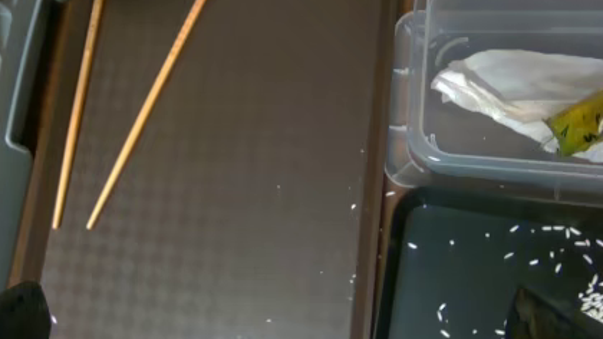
(1) Please tell me the depth of pixel x=582, y=197 as seen from the camera. Answer in centimetres. Reply in plain English.
Solution: Pixel x=582, y=197 sits about 32.9 centimeters away.
(2) Checking: how far is pixel x=83, y=38 from my camera right now? Answer in centimetres. Reply in plain English.
Solution: About 42.7 centimeters.
(3) Please estimate how far pixel x=307, y=154 lies from pixel x=91, y=240. Answer in centimetres. Reply in plain English.
Solution: Straight line: 20.3 centimeters.
(4) Depth estimate for pixel x=316, y=115, please. Answer in centimetres. Reply in plain English.
Solution: Maybe 37.8 centimeters.
